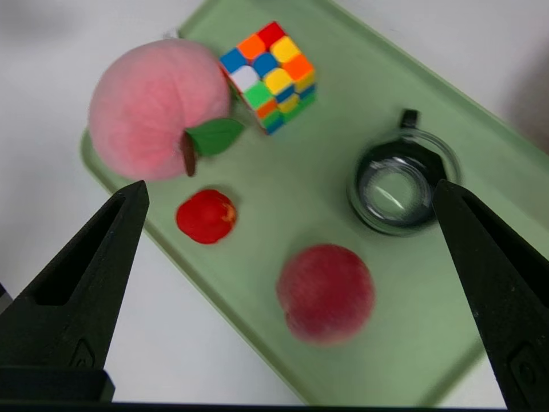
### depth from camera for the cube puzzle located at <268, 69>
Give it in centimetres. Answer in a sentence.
The cube puzzle located at <268, 69> has a depth from the camera of 28.7 centimetres.

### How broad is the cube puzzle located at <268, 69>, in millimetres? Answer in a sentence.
From the image, the width of the cube puzzle located at <268, 69> is estimated at 57 millimetres.

